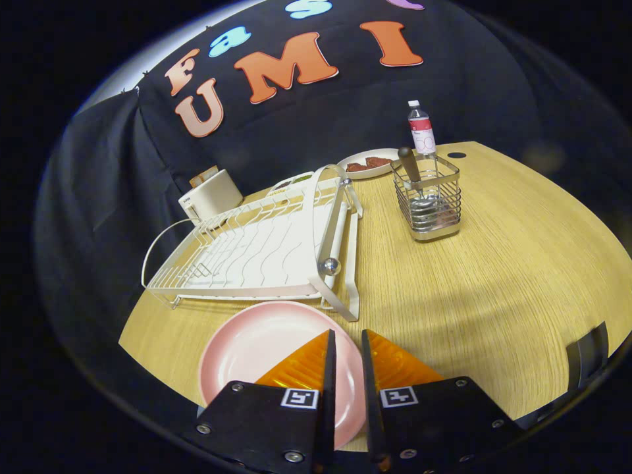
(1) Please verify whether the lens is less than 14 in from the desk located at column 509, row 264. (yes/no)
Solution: Yes.
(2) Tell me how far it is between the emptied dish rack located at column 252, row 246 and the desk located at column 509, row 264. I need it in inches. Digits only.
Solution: 16.5
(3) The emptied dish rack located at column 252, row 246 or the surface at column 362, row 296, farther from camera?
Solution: emptied dish rack located at column 252, row 246
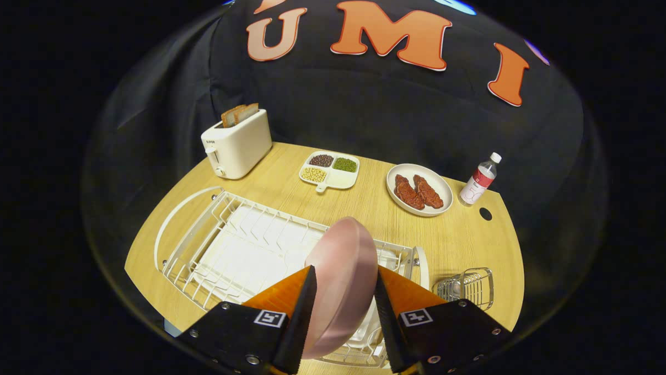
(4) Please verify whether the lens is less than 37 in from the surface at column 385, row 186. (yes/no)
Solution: Yes.
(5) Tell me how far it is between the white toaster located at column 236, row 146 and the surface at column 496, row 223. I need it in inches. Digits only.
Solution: 29.7
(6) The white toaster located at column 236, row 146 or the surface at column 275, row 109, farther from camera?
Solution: surface at column 275, row 109
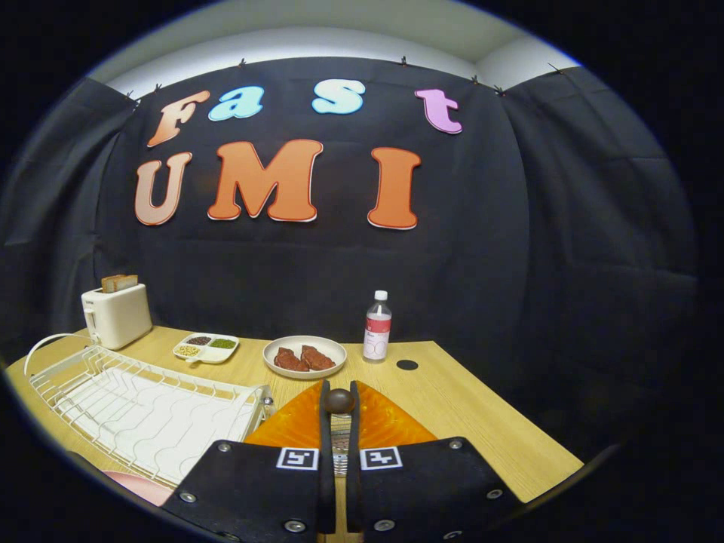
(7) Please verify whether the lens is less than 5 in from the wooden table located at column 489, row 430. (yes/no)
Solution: No.
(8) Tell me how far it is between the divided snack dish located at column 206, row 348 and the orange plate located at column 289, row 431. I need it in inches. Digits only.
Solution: 20.7
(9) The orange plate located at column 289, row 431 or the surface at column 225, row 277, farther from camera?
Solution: surface at column 225, row 277
